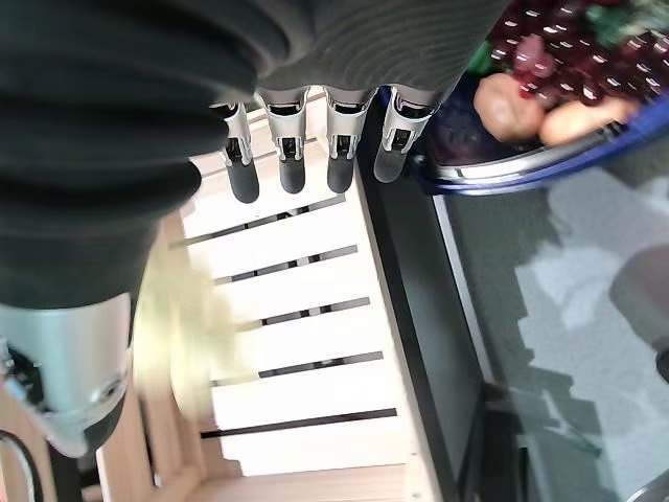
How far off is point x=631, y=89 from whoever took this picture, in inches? About 13.0 in.
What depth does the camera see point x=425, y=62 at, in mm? Roughly 79 mm from the viewpoint.
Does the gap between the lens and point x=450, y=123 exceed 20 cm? yes
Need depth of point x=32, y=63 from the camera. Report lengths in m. About 0.040 m from the camera.
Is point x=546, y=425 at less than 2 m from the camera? yes
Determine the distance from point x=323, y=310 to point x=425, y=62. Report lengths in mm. They're about 373 mm apart.
